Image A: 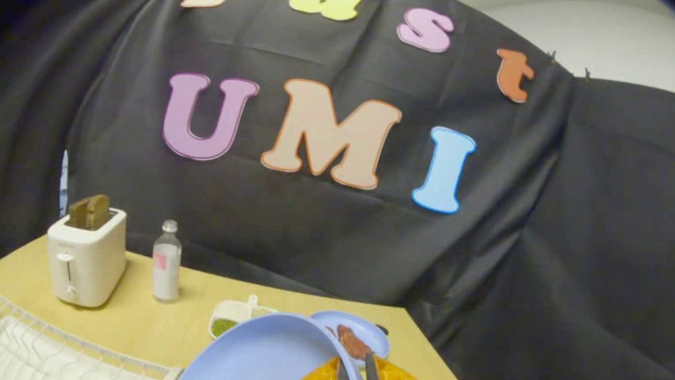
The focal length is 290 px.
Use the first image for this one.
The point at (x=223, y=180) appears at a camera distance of 0.883 m.
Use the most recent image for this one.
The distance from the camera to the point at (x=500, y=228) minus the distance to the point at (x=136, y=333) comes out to 0.561 m.
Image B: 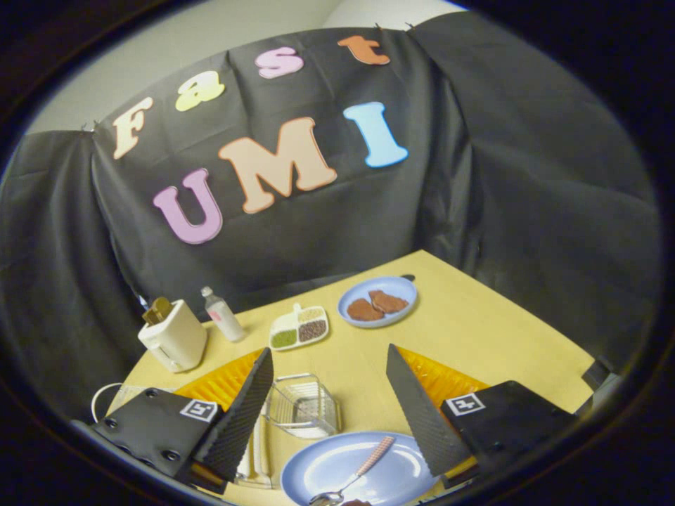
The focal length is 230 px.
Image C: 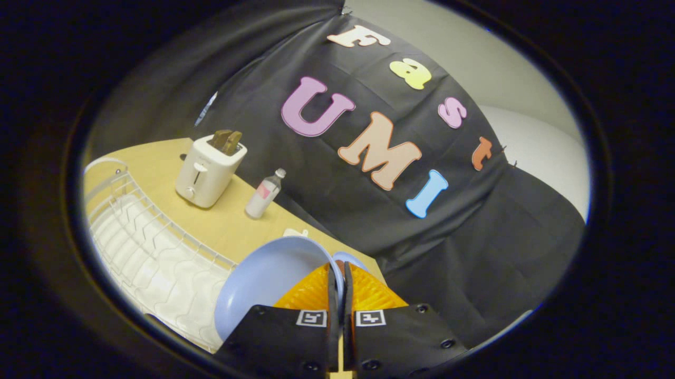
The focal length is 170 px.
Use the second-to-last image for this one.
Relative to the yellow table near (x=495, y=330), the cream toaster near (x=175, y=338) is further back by 0.143 m.
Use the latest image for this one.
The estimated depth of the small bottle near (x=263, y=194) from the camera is 0.515 m.
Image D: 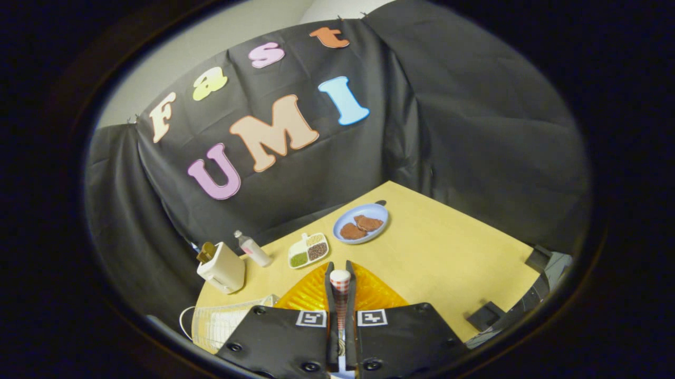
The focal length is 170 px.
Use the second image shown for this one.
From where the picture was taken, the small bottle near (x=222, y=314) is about 0.563 m away.
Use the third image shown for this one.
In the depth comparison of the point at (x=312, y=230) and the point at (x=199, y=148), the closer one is the point at (x=199, y=148).
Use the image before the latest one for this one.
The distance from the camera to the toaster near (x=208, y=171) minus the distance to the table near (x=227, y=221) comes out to -0.103 m.
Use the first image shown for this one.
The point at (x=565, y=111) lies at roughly 0.996 m from the camera.
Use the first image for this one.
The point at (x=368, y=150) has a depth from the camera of 0.943 m.
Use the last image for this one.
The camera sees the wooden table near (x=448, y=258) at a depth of 0.312 m.
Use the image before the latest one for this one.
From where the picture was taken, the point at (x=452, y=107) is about 0.825 m away.
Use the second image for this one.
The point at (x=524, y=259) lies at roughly 0.717 m from the camera.
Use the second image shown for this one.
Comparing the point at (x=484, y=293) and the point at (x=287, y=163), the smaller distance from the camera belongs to the point at (x=484, y=293).
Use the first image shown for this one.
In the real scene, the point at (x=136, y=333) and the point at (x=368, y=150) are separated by 0.864 m, point to point.
